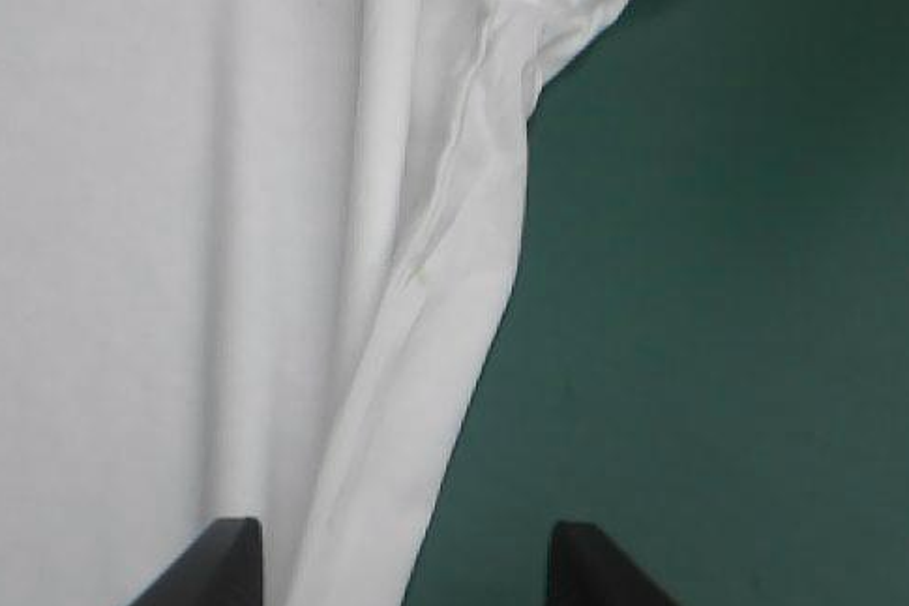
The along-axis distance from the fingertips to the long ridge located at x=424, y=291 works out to 18.5 centimetres.
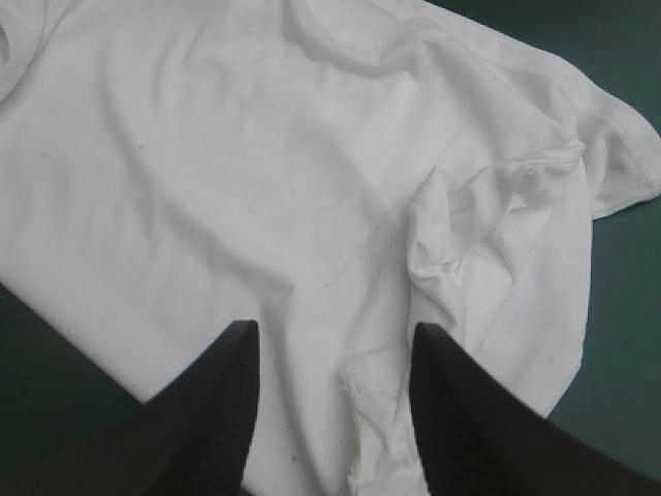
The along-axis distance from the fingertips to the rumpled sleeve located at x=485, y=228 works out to 18.0 centimetres.
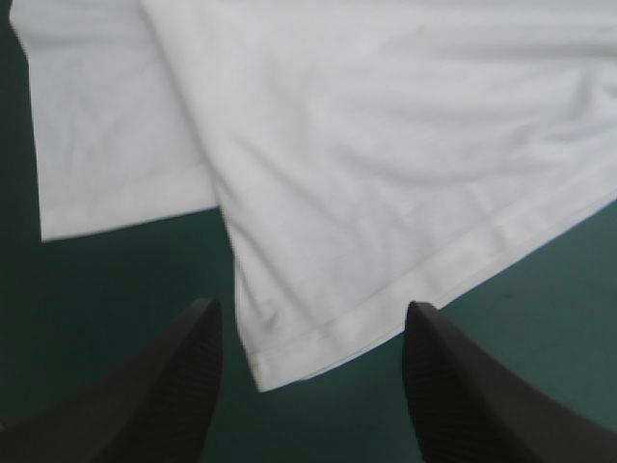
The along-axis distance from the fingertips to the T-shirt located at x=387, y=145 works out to 16.5 centimetres.
